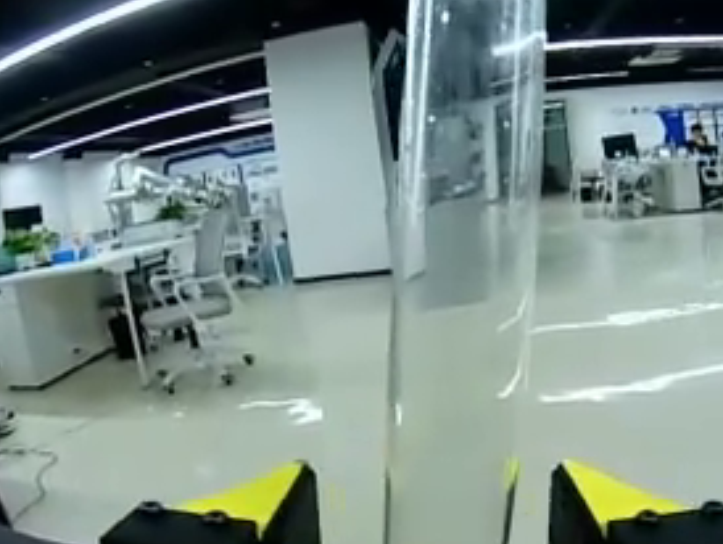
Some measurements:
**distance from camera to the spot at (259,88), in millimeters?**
5081 millimeters from the camera.

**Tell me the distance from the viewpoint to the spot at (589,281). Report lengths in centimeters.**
351.6 centimeters.

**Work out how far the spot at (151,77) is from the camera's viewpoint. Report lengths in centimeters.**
Its depth is about 492.6 centimeters.

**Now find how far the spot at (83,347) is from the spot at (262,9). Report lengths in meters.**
Just about 2.992 meters.

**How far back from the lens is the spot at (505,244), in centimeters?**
Around 8.9 centimeters.

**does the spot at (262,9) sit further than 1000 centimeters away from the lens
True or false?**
false

